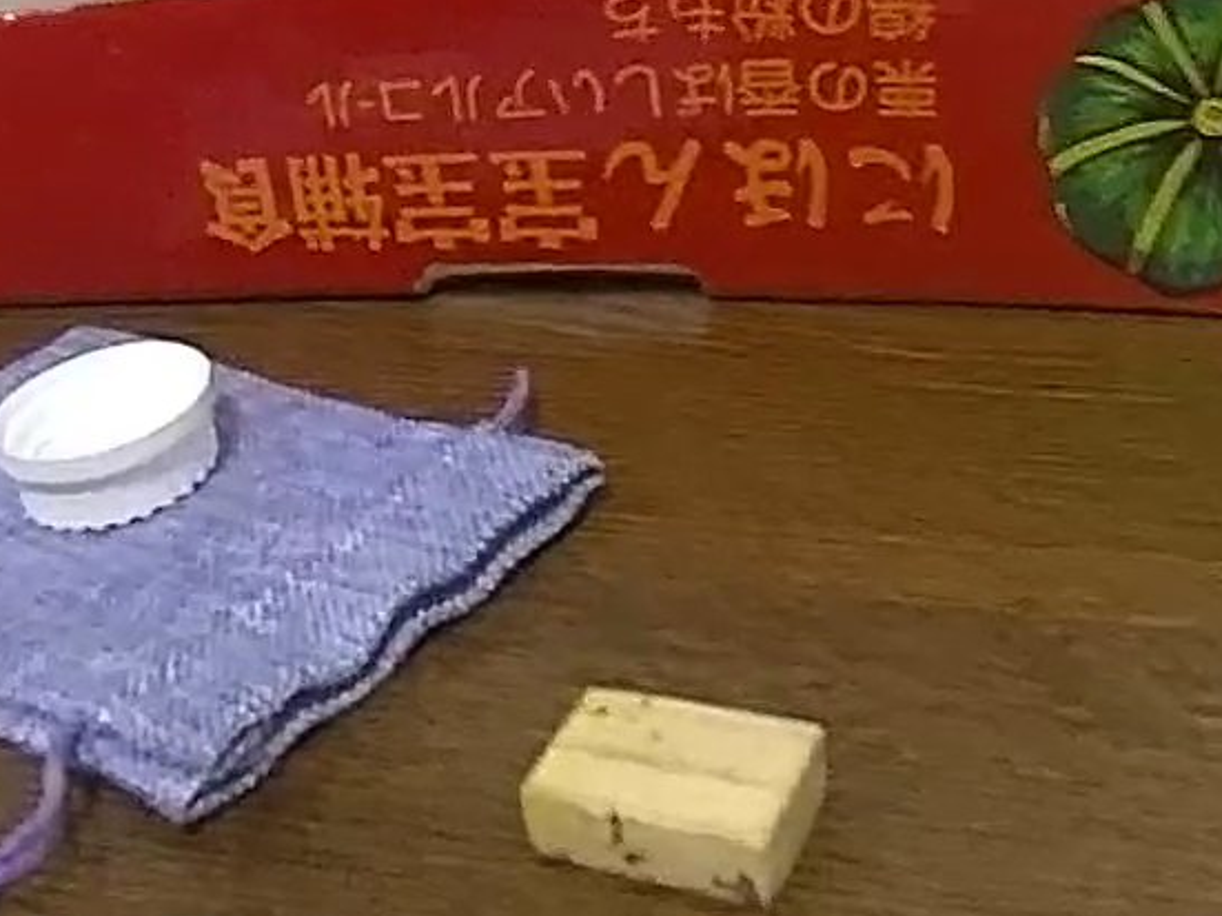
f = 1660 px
- If you extend the line from the purple pouch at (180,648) through the pale yellow block at (699,799) beyond the pale yellow block at (699,799), does it keep heading right or left horizontally?
= right
- In a left-right flipped copy of this picture, which side would the purple pouch be on relative to the pale yellow block at (699,799), right or left?
= right
- Taking the top-left corner as the origin, which would have the minimum y pixel coordinate, the purple pouch or the pale yellow block at (699,799)?
= the purple pouch
- A crop window starts centred on the image; to bring it closer to the red cardboard box at (1192,118), should it slide right or left?
= right
